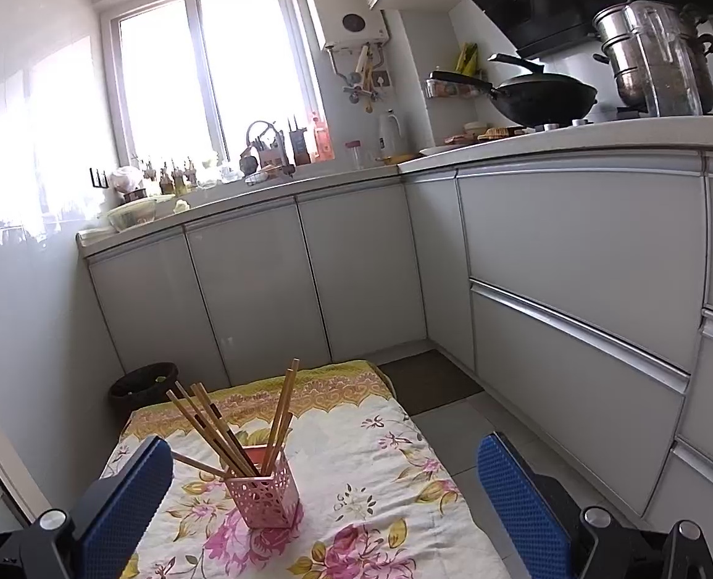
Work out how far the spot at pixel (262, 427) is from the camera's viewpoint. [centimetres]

70.2 centimetres

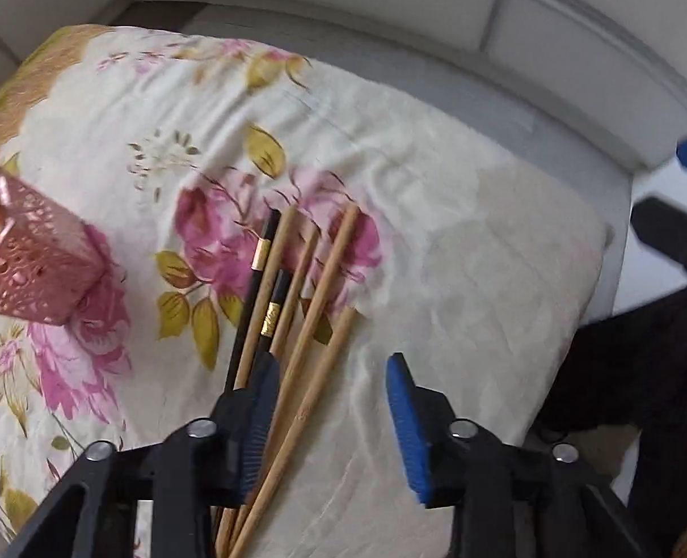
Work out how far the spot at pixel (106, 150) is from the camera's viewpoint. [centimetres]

24.5 centimetres

